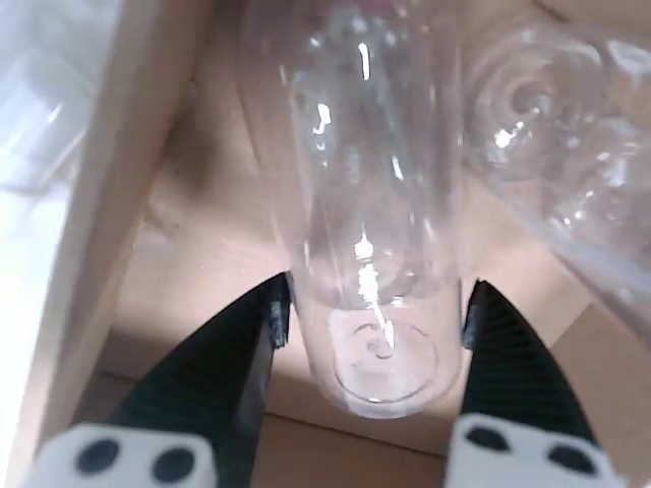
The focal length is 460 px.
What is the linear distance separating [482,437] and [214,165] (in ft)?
0.297

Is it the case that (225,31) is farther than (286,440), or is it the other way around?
(286,440)

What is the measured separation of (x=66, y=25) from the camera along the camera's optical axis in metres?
0.104

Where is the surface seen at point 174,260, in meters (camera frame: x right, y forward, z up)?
(-0.047, 0.134, -0.005)

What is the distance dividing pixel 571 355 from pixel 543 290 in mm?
29

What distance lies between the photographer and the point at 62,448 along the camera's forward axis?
74 mm

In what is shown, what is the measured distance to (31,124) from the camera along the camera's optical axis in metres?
0.111

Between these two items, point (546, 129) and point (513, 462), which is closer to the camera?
point (513, 462)

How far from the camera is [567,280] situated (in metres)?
0.150

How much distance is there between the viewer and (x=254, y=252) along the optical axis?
0.135 metres

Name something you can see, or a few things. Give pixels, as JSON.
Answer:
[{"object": "clear bottle", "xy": [372, 183]}]

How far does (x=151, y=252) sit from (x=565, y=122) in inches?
4.81

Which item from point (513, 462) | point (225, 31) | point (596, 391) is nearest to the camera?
point (513, 462)

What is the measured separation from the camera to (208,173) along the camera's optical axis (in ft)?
0.406

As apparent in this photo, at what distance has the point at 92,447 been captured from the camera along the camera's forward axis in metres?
0.075

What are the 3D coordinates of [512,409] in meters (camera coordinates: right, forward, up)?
(0.033, 0.086, -0.031)

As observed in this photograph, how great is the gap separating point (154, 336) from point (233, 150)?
0.065 metres

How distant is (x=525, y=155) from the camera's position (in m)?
0.130
